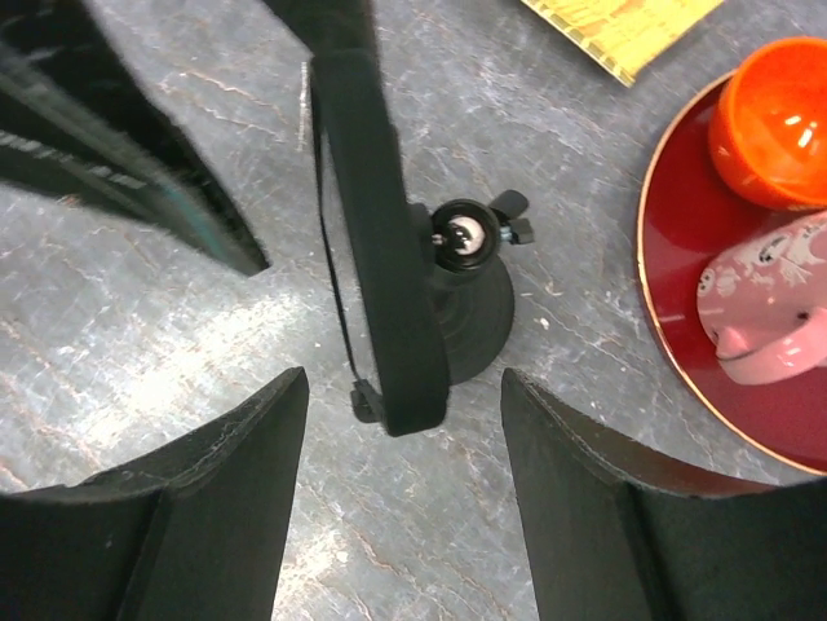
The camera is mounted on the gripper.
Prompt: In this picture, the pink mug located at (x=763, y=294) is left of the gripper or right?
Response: Right, as far as I can tell.

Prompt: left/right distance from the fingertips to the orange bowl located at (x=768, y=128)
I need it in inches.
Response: It's 10 in right.

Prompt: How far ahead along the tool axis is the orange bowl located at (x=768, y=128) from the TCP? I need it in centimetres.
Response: The orange bowl located at (x=768, y=128) is 23 cm ahead.

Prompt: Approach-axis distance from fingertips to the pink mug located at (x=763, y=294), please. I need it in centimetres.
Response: About 11 cm along the axis.

